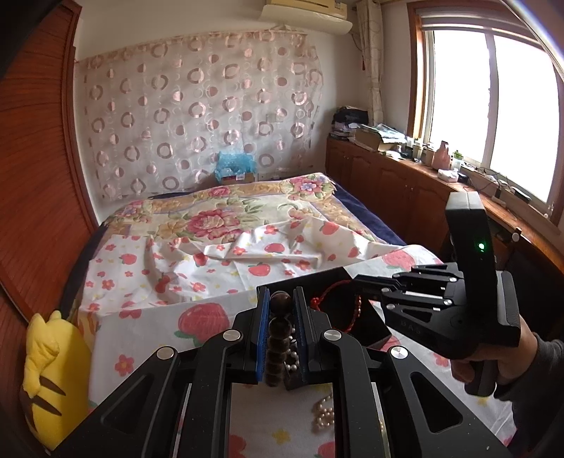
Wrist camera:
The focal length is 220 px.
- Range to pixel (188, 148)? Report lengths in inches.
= 66
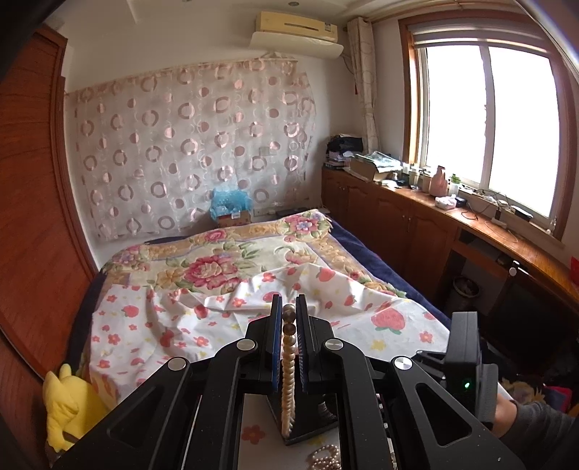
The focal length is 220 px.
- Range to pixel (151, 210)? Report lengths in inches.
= 67
